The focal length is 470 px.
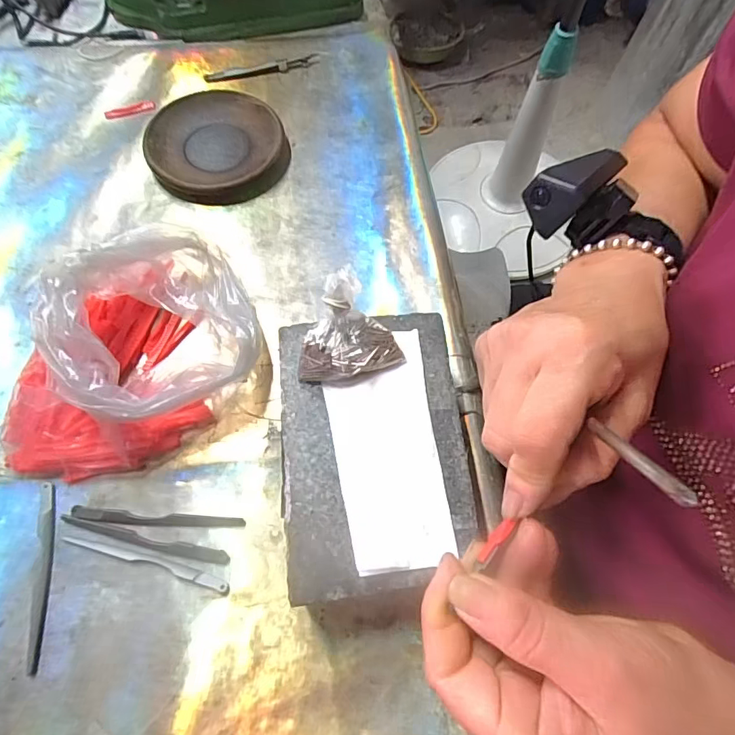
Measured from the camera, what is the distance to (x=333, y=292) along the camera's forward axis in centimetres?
25.5

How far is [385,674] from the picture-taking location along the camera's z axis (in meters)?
0.264

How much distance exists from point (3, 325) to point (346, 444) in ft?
0.918

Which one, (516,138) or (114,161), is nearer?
(114,161)

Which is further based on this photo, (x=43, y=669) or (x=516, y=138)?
(x=516, y=138)

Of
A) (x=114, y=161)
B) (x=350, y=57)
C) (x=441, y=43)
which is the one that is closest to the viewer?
(x=114, y=161)

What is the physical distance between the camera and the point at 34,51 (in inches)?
18.14

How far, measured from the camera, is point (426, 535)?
0.776 ft

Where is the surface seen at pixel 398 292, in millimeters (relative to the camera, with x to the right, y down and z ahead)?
(24, -58, 365)

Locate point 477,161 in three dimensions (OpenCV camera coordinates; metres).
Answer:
(0.251, -0.471, 1.076)

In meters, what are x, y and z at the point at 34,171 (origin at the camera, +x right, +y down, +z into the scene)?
(-0.281, -0.166, 0.399)

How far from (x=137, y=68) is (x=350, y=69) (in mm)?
204

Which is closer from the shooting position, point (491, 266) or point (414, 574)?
point (414, 574)

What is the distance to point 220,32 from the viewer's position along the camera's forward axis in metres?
0.485

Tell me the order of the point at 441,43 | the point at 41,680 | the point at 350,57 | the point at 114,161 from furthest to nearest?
the point at 441,43 > the point at 350,57 > the point at 114,161 > the point at 41,680

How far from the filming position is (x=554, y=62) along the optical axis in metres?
0.723

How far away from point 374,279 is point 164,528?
0.227 metres

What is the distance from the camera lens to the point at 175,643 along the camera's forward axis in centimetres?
26.4

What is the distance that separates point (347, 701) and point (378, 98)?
47.5 cm

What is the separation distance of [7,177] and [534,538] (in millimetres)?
482

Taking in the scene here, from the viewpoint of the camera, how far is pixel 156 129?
407 millimetres

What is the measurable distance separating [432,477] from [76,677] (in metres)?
0.224

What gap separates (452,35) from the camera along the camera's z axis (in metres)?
1.264
